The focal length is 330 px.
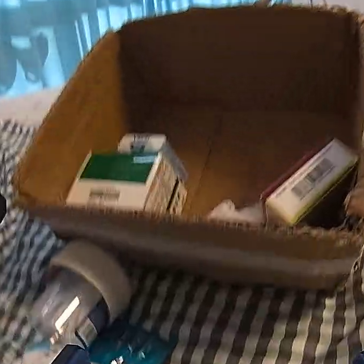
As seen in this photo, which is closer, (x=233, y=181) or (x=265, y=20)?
(x=265, y=20)

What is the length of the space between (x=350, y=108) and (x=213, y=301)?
24.4cm

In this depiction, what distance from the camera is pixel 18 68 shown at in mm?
1129

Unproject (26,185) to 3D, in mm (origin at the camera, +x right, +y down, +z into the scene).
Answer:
(-134, -3, 266)

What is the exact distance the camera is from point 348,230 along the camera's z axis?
157mm

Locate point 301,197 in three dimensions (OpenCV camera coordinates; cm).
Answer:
(7.7, 0.9, 20.4)

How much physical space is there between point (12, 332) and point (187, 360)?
0.600 ft

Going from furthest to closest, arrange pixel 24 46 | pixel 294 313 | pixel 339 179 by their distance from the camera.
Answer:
pixel 24 46 → pixel 294 313 → pixel 339 179

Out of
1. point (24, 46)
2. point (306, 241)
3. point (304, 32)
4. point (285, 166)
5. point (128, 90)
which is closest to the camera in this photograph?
point (306, 241)

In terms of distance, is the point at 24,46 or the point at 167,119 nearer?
the point at 167,119

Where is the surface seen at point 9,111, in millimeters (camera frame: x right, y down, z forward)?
(-346, -158, 598)

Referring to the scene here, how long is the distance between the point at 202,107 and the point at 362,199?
0.287 m

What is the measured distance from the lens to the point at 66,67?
1.358 m

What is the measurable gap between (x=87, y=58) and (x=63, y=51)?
1192 mm

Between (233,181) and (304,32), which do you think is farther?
(233,181)

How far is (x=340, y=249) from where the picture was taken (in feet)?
0.520

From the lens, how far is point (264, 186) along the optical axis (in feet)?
1.081

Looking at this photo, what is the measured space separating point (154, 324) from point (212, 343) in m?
0.056

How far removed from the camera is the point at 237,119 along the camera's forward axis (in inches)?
15.27

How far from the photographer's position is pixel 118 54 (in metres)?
0.351

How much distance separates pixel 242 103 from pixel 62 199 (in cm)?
23.2

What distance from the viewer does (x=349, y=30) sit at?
0.250 m

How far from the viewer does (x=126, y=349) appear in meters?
0.236
